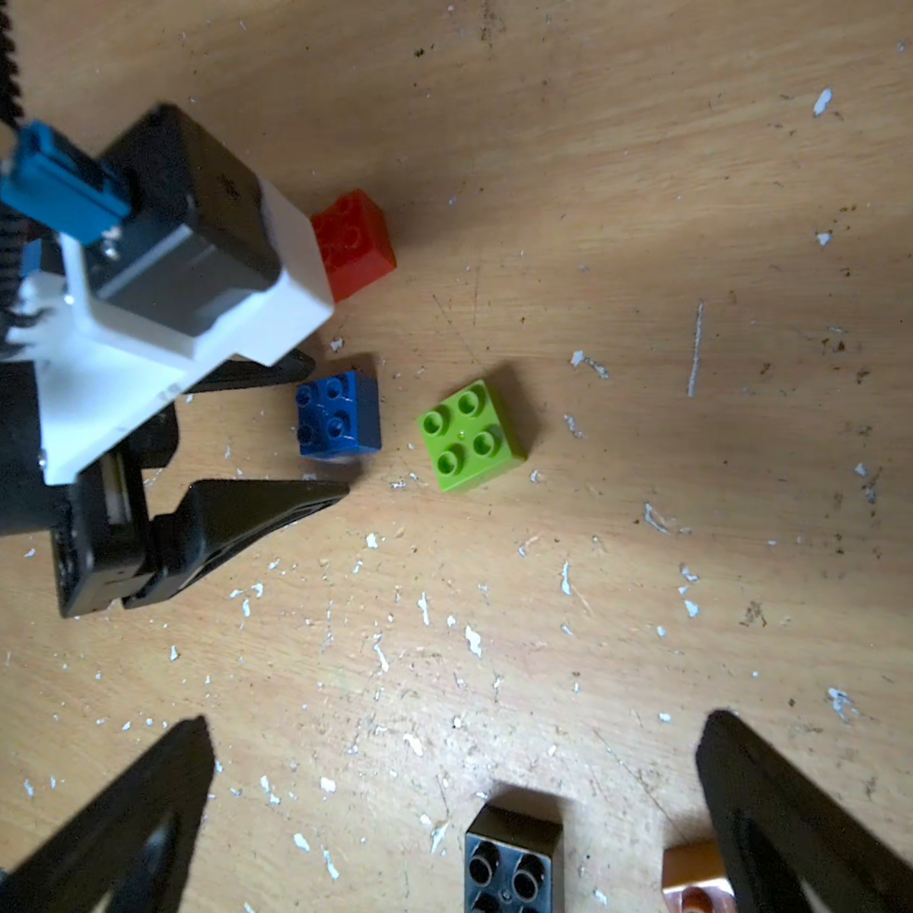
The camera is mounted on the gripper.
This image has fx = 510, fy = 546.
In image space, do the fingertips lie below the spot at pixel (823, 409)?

yes

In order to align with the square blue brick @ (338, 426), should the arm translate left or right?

left

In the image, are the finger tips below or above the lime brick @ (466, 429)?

below

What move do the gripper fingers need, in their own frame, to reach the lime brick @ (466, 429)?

right: 0.9cm, then up: 0.7cm, then forward: 11.8cm

